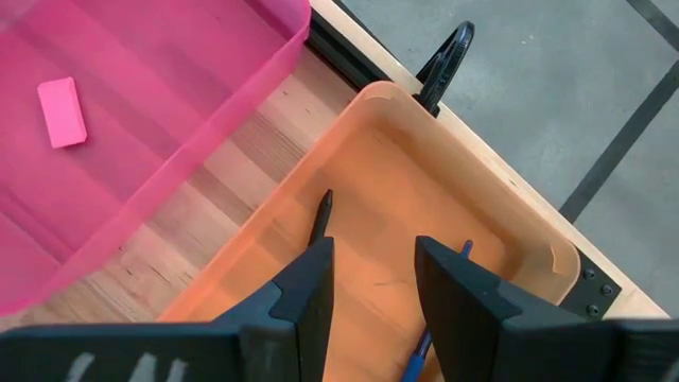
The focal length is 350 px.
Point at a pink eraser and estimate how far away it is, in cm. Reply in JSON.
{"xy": [62, 111], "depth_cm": 24.8}
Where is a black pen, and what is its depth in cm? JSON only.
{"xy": [318, 218], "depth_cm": 26.9}
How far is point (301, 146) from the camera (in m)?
0.276
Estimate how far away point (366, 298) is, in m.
0.276
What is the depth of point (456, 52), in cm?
24.7
